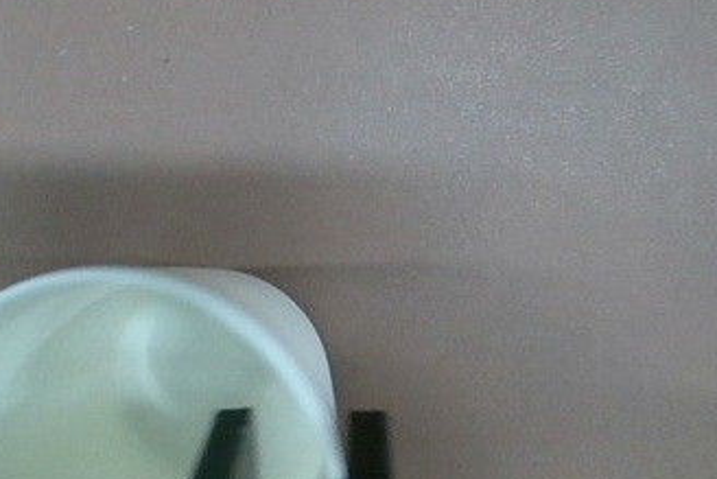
The gap from the gripper tips to the cup at (x=60, y=405) is around 5 cm.
